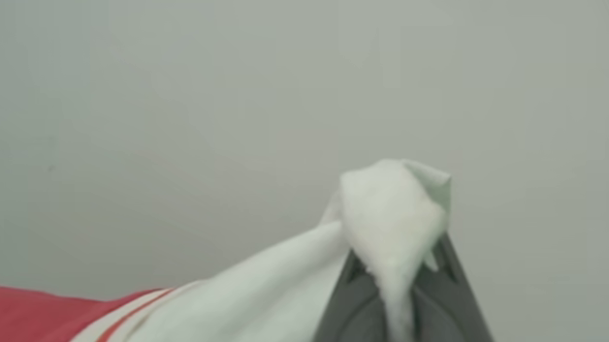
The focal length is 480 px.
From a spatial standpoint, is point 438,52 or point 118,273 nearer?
point 438,52

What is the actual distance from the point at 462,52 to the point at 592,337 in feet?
1.075

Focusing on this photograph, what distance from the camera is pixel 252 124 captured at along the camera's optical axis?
475 millimetres

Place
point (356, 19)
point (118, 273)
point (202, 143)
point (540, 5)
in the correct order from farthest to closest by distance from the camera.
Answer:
point (118, 273), point (202, 143), point (356, 19), point (540, 5)

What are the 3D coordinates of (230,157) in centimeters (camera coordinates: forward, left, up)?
(49.3, 7.1, 1.4)

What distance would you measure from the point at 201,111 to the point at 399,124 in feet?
0.632

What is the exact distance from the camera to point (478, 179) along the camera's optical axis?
428 mm

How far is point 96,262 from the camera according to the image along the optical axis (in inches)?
22.85

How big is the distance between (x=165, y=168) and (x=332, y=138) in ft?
0.587

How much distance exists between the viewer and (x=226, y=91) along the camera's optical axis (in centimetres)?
47.2

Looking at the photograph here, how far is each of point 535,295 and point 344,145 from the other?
0.249m

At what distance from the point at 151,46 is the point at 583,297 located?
1.610ft

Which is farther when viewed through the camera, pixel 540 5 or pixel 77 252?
pixel 77 252

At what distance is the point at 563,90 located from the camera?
381 millimetres

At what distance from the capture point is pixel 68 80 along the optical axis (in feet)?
1.694

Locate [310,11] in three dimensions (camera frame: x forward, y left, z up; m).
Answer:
(0.426, -0.006, 0.141)

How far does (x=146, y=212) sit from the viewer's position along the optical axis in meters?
0.540

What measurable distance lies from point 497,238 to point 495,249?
0.040 ft

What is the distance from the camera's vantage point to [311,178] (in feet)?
1.559

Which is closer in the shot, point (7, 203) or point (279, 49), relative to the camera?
point (279, 49)

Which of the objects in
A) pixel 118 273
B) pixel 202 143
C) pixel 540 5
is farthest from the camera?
pixel 118 273

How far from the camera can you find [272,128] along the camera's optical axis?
0.470 metres

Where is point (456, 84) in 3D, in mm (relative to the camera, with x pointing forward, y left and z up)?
(408, -135, 78)
